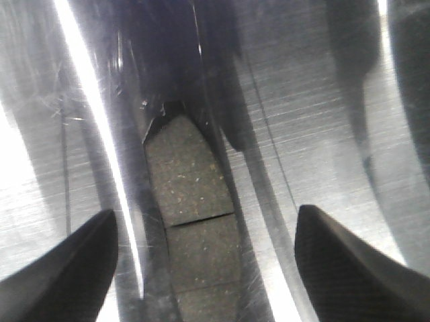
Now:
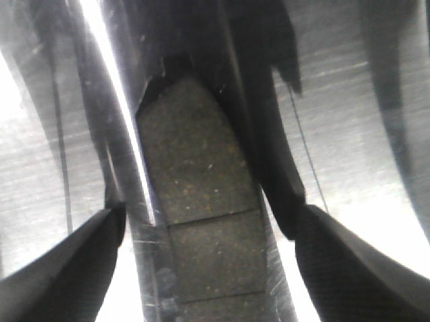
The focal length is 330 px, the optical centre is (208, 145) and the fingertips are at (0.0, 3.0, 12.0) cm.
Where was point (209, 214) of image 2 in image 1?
[197, 217]
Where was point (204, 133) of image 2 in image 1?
[193, 154]
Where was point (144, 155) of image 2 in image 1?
[148, 171]
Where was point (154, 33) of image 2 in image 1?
[157, 87]
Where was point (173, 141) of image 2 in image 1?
[170, 161]
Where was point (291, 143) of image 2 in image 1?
[267, 162]
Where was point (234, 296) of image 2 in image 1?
[217, 285]
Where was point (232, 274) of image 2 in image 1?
[214, 266]
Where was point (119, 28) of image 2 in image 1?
[132, 83]
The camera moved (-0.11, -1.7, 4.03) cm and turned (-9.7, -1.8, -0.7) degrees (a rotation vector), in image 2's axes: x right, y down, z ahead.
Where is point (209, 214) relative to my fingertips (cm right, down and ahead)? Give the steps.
In image 1: (197, 217)
Lens distortion: small
Corrected for the turn = (197, 217) rotated by (9.7, 1.8, 0.7) degrees = (207, 160)
Disparity in y = 160 - 214 = -54 px
Pixels from centre = 160 - 145 = 15 px
Depth = (focal length × move down - pixels from centre × move ahead) / disparity = (330 × (-1.7) - 15 × 4.03) / (-54) = (-561 - 60.45) / (-54) = -621.45 / (-54) = 11.5 cm
Right of the camera = (x - centre x) × depth / focal length = (209 - 208) × 11.5 / 330 = 0.0 cm
Down from the camera = (y - centre y) × depth / focal length = (214 - 145) × 11.5 / 330 = 2.4 cm
Offset = (right, down, depth) - fingertips = (0.0, 2.4, 11.5) - (0.0, 3.0, 12.0) = (0.0, -0.6, -0.5) cm
Would the fingertips close on that exact spot? yes
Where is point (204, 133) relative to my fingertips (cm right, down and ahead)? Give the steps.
In image 1: (193, 154)
Lens distortion: small
Corrected for the turn = (193, 154) rotated by (9.7, 1.8, 0.7) degrees = (204, 98)
Disparity in y = 98 - 133 = -35 px
Pixels from centre = 98 - 145 = -47 px
Depth = (focal length × move down - pixels from centre × move ahead) / disparity = (330 × (-1.7) - (-47) × 4.03) / (-35) = (-561 - (-189.41)) / (-35) = -371.59 / (-35) = 10.6 cm
Right of the camera = (x - centre x) × depth / focal length = (204 - 208) × 10.6 / 330 = -0.1 cm
Down from the camera = (y - centre y) × depth / focal length = (133 - 145) × 10.6 / 330 = -0.4 cm
Offset = (right, down, depth) - fingertips = (-0.1, -0.4, 10.6) - (0.0, 3.0, 12.0) = (-0.1, -3.4, -1.4) cm
Would the fingertips close on that exact spot? no
